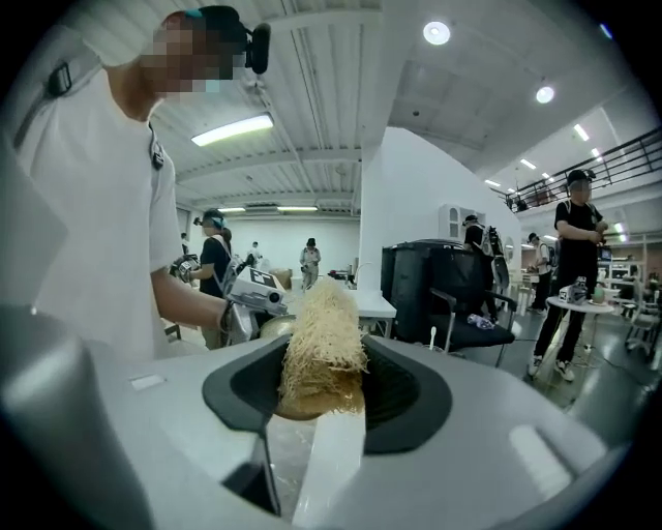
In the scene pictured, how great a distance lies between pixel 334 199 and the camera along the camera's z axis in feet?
13.342

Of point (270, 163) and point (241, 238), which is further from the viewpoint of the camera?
point (241, 238)

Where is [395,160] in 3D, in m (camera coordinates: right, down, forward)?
(1.280, -1.827, 2.466)

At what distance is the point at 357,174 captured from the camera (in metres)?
2.961

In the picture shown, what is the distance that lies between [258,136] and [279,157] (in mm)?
517

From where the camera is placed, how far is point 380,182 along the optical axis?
5.984 feet

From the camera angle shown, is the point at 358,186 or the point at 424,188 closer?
the point at 424,188

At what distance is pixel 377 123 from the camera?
1422 mm

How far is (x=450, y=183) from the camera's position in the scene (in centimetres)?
239.8

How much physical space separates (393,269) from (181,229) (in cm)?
650.4

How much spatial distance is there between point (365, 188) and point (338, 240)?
132.51 inches

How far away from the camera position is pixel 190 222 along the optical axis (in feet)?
14.927

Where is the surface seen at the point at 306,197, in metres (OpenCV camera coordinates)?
(-0.534, -1.731, 4.117)

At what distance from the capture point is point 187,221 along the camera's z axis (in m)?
4.527

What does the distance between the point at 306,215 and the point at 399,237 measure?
346.1 cm

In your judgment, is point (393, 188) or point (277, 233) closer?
point (393, 188)

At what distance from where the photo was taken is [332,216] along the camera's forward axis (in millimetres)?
5114
